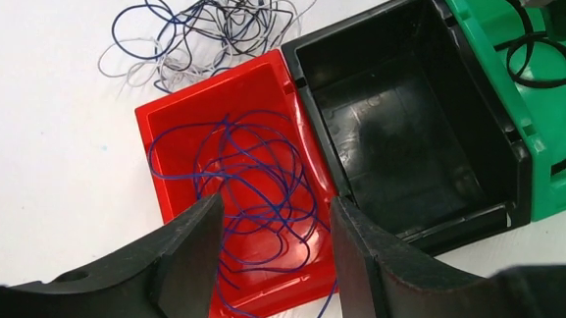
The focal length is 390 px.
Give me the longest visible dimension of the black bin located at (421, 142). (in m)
Roughly 0.180 m at its longest.
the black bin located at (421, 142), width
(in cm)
I'd estimate 11.8 cm.
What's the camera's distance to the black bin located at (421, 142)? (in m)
0.324 m from the camera.
